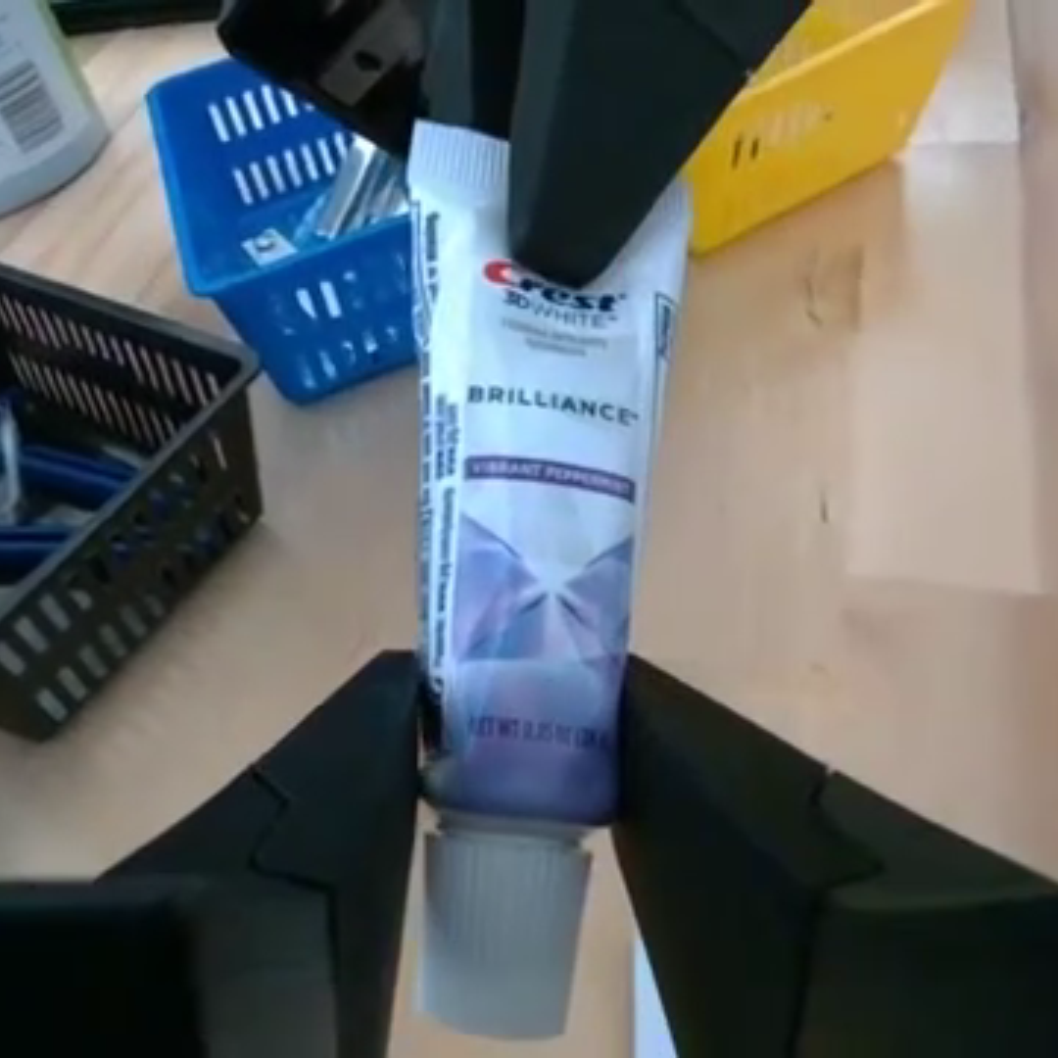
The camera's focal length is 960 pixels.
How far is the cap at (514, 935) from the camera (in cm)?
10.0
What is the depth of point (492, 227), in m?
0.104
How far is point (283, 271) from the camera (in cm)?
25.3
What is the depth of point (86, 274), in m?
0.386
